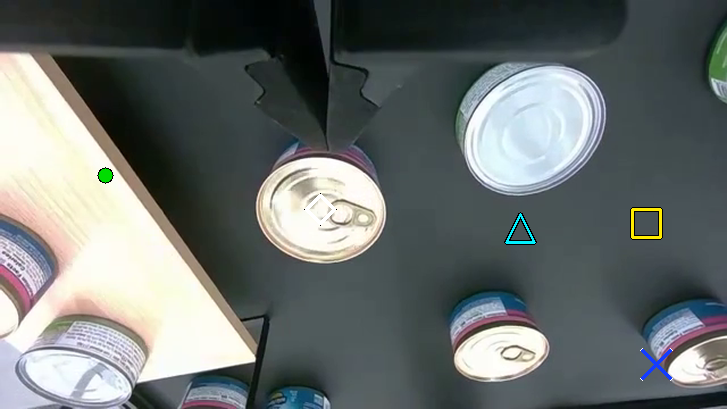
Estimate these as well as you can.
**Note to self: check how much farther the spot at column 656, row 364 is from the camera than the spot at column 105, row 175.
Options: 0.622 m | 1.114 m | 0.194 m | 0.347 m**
0.194 m

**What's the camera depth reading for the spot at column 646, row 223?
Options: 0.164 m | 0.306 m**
0.306 m

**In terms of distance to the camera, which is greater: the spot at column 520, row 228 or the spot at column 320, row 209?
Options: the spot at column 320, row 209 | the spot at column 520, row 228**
the spot at column 520, row 228

